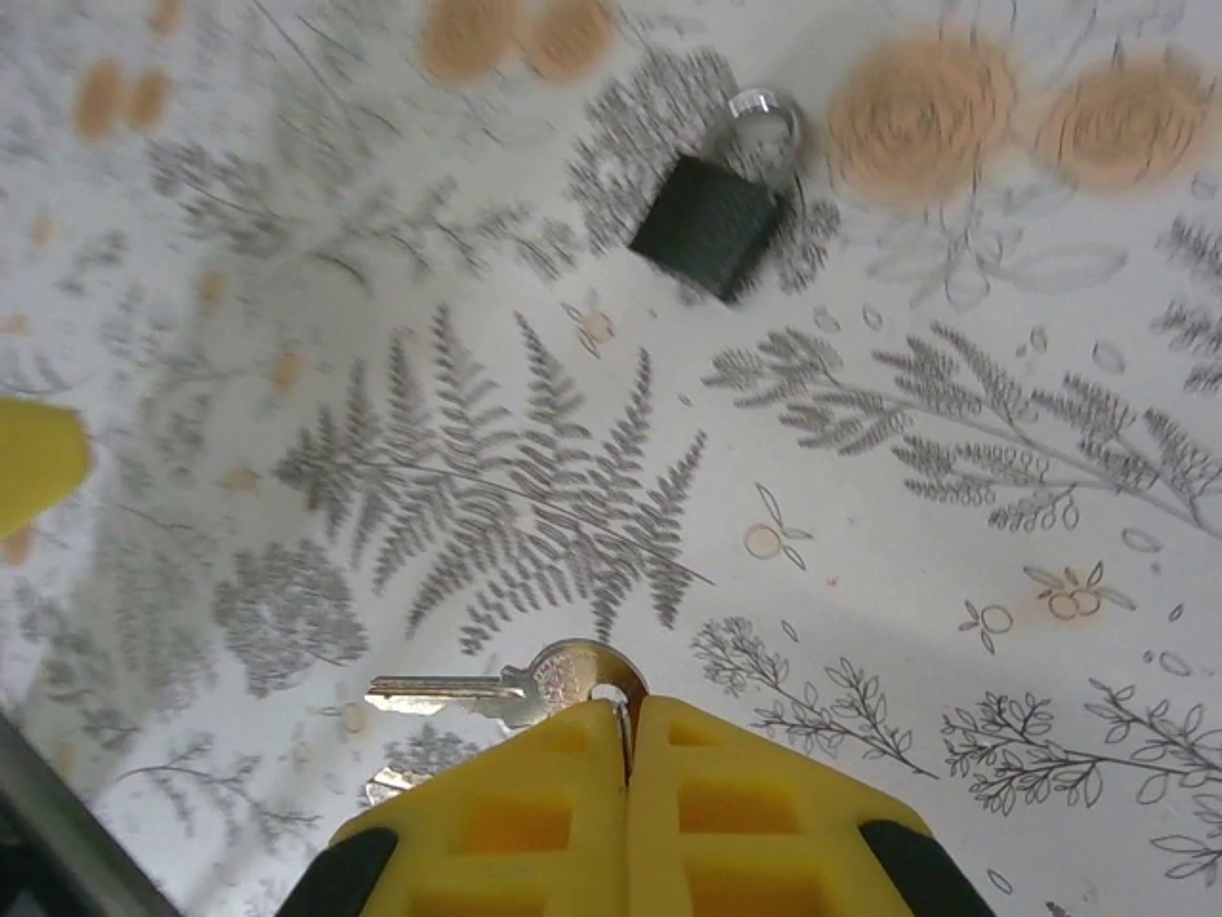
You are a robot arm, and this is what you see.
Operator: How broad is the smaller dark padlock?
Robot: 1.2 inches
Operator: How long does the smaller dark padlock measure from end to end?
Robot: 2.1 inches
